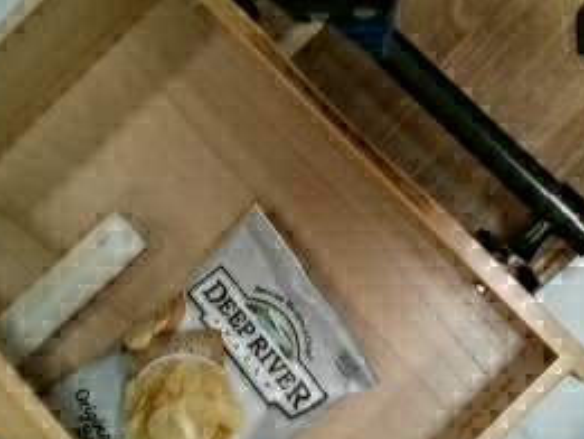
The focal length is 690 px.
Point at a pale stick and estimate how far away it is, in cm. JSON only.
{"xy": [66, 287], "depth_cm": 41.5}
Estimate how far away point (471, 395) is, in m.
0.420
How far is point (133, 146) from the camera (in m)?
0.456
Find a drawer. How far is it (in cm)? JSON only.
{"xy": [200, 119], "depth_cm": 45.3}
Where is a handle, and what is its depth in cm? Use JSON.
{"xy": [488, 153], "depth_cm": 37.8}
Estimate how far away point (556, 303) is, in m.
0.446
